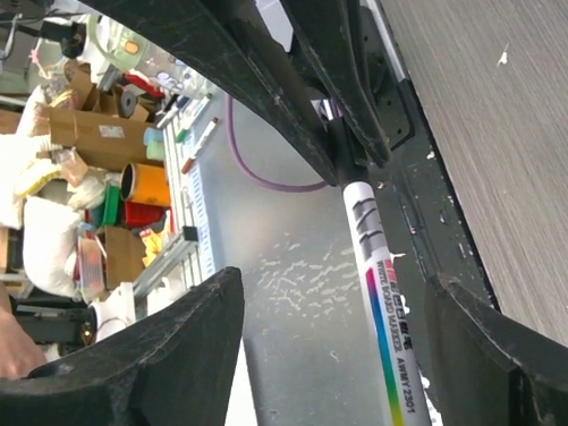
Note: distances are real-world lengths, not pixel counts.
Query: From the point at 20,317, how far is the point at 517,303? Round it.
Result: 92 cm
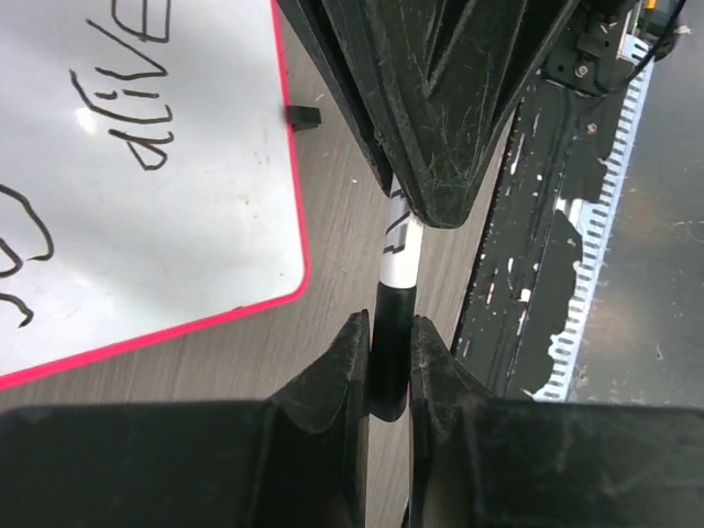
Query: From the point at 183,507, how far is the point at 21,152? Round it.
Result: 25 cm
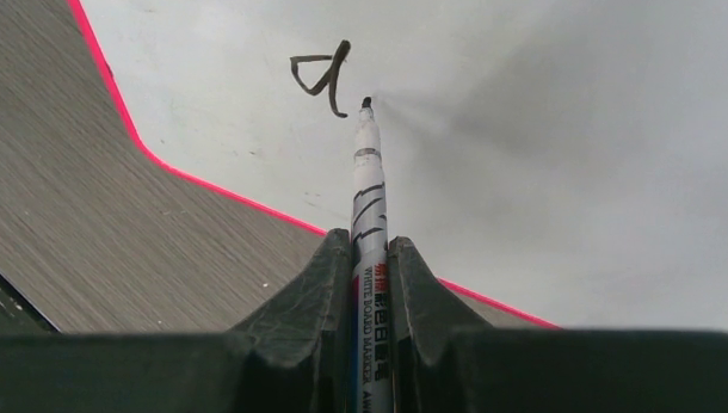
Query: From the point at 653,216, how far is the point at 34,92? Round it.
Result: 36 cm
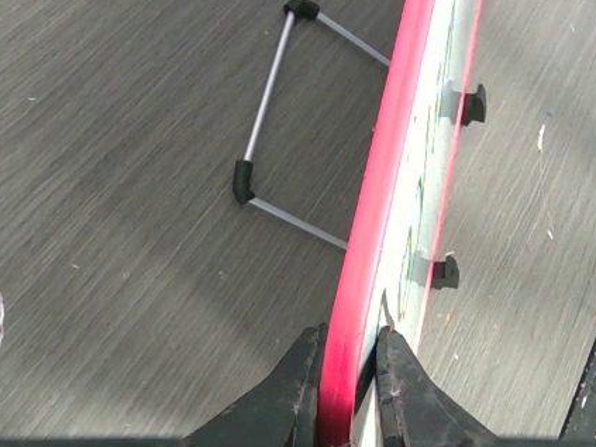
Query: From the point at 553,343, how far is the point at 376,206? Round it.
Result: 43 cm
